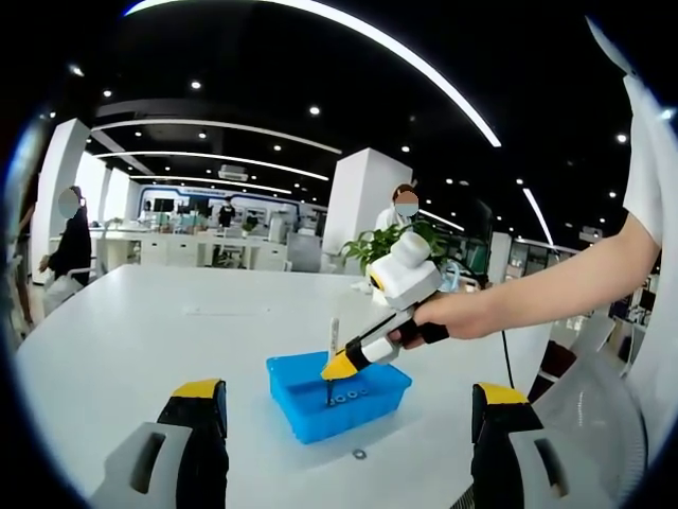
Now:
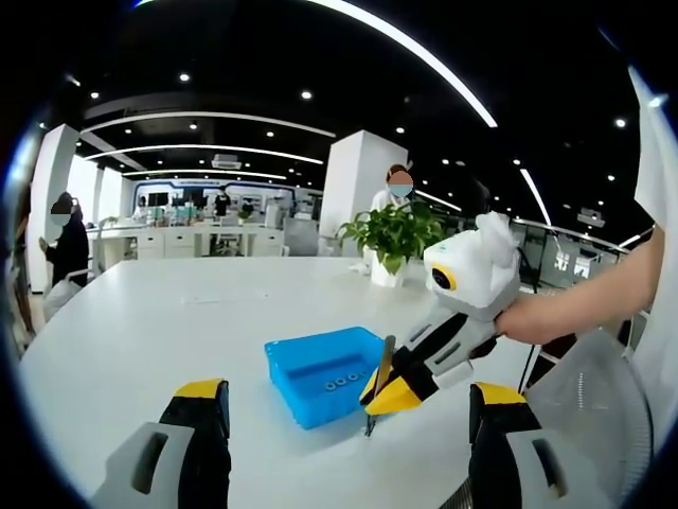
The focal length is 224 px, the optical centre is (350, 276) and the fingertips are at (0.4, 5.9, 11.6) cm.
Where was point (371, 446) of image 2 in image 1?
[370, 461]
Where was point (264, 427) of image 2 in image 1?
[264, 440]
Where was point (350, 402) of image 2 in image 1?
[350, 418]
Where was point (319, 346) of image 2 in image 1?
[320, 363]
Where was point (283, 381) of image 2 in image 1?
[283, 396]
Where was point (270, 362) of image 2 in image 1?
[271, 377]
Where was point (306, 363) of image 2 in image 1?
[307, 379]
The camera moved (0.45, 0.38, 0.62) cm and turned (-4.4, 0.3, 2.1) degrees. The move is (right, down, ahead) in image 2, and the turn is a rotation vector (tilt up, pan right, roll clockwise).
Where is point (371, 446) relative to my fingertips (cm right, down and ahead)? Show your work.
Match in image 1: (370, 461)
Lens distortion: too large to triangulate
Depth by eye ≈ 19.0 cm
Right of the camera ≈ 2.2 cm
Down from the camera ≈ 18.5 cm
From the fingertips = (right, down, depth) − fingertips = (2.2, 18.5, 19.0) − (0.4, 5.9, 11.6) = (1.8, 12.6, 7.4) cm
Between the fingers? no
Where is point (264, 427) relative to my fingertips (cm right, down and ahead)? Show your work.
Match in image 1: (264, 440)
Lens distortion: too large to triangulate
Depth by eye ≈ 19.4 cm
Right of the camera ≈ -9.7 cm
Down from the camera ≈ 16.9 cm
From the fingertips = (right, down, depth) − fingertips = (-9.7, 16.9, 19.4) − (0.4, 5.9, 11.6) = (-10.1, 11.0, 7.8) cm
Between the fingers? no
